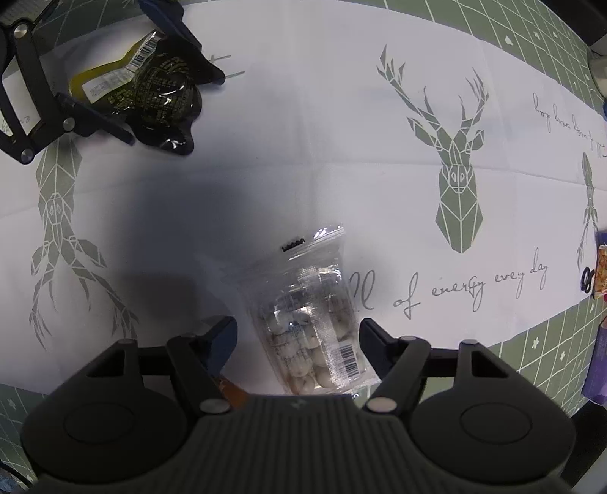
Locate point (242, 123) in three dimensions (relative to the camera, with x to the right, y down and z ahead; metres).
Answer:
(-0.035, -0.080, 0.156)

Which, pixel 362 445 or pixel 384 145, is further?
pixel 384 145

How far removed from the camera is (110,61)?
0.133 meters

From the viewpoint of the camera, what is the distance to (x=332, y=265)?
17.3cm

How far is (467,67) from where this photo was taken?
174 mm

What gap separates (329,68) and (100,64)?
169mm

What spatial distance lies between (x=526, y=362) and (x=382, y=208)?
0.822ft

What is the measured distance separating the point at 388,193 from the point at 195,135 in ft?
0.415

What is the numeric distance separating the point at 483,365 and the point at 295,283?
11.5cm

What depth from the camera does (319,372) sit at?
6.29 inches

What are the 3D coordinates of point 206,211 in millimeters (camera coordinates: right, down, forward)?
(-55, -26, 159)

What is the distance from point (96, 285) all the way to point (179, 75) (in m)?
0.140

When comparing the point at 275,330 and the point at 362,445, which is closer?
the point at 362,445

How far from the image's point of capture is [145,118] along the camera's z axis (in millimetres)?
129

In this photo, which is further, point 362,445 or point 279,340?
point 279,340

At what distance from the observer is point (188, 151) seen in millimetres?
150

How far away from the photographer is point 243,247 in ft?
0.540

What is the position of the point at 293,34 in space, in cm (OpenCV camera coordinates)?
(-0.4, -15.3, 15.2)

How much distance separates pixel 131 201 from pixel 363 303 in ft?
0.532

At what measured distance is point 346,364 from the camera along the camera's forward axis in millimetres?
159

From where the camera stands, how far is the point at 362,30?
0.158 metres
